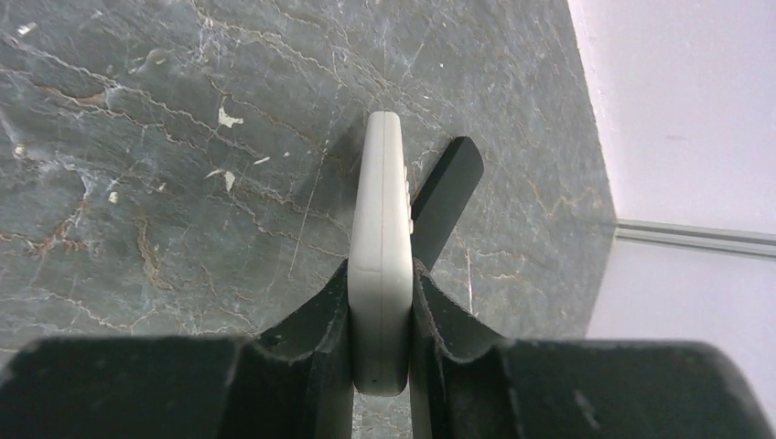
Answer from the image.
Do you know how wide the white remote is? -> About 16 mm, judging by the image.
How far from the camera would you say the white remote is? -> The white remote sits about 103 mm away.
